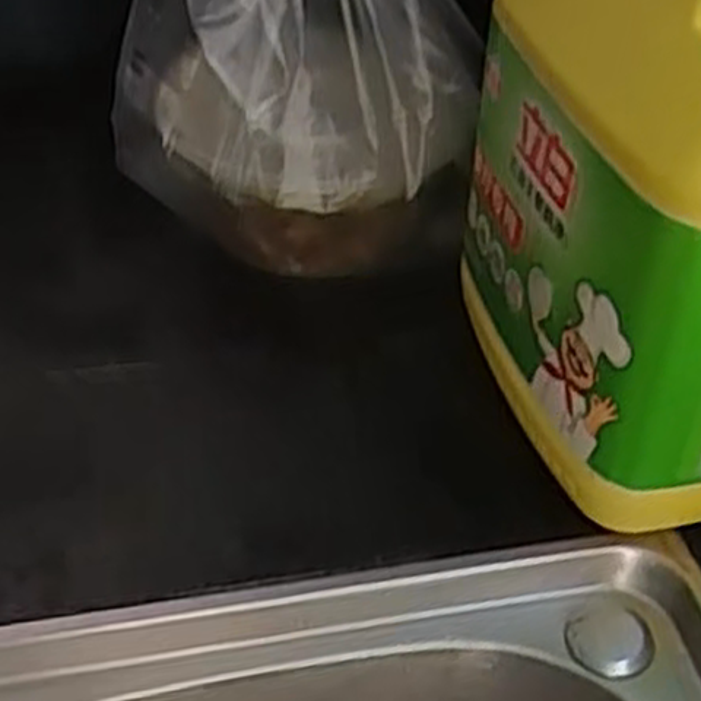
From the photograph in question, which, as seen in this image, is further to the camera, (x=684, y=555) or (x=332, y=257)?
(x=332, y=257)

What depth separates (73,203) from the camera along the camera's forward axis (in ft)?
2.684

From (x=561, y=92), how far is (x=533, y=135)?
28mm

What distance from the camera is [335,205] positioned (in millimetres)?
584

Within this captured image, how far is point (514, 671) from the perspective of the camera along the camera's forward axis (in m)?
0.490

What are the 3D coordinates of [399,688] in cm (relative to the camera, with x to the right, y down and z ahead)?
(2.2, 14.7, 50.1)

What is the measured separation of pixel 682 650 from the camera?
487mm

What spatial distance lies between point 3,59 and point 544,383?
0.428 m

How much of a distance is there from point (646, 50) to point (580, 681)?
0.849ft

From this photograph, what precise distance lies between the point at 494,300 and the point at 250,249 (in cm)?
14.9

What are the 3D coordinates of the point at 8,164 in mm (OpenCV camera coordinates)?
(-233, -127, 803)

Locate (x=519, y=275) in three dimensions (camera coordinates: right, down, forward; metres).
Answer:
(0.075, -0.034, 0.509)

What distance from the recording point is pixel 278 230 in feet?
2.003

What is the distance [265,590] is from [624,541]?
0.530 ft

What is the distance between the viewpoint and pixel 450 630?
49.6 centimetres

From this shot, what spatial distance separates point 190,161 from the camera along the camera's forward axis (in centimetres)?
59.8

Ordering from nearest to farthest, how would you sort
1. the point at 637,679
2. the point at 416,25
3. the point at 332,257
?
the point at 637,679 → the point at 416,25 → the point at 332,257

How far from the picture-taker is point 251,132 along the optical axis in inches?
22.25

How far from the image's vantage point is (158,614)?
48.1 centimetres

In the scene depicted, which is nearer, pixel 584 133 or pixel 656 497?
pixel 584 133

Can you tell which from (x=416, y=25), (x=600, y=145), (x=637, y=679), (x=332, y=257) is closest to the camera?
(x=600, y=145)

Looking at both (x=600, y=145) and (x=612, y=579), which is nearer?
(x=600, y=145)

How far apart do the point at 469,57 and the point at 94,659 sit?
0.325m
